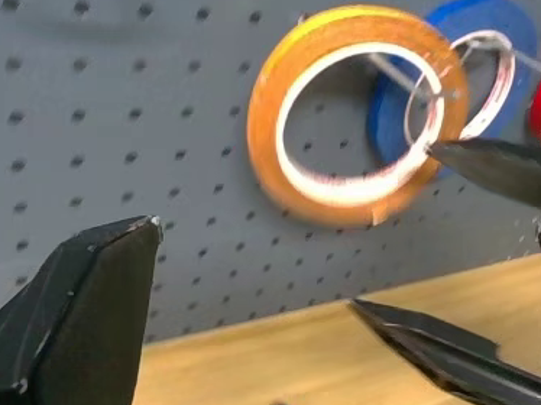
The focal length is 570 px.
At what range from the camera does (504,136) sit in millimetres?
370

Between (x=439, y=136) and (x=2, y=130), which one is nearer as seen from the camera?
(x=2, y=130)

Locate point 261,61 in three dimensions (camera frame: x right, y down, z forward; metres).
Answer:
(-0.004, -0.065, 0.262)

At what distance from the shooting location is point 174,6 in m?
0.230

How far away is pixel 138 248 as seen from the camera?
0.099 m

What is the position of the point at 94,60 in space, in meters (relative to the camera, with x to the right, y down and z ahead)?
(-0.071, -0.058, 0.232)

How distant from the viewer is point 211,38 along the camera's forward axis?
0.245 meters

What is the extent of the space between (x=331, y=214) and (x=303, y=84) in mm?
80

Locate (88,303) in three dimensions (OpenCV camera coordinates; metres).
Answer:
(-0.024, 0.013, 0.076)

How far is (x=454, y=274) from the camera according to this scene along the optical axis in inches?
18.99

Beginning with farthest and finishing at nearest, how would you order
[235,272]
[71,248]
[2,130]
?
1. [235,272]
2. [2,130]
3. [71,248]

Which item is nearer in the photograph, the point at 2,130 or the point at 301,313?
the point at 2,130

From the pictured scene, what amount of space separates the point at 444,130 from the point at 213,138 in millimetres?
120

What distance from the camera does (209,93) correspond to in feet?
0.864

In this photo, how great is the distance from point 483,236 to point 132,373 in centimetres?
41.7

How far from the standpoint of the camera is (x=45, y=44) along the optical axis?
22.0 centimetres

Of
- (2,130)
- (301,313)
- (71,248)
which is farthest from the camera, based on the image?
(301,313)

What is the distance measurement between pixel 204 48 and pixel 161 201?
3.46 inches

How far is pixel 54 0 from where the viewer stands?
0.691ft

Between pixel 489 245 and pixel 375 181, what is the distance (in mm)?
216

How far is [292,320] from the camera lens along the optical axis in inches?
16.25

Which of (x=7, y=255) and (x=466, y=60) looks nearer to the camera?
(x=7, y=255)

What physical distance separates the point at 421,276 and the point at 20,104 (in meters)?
0.335
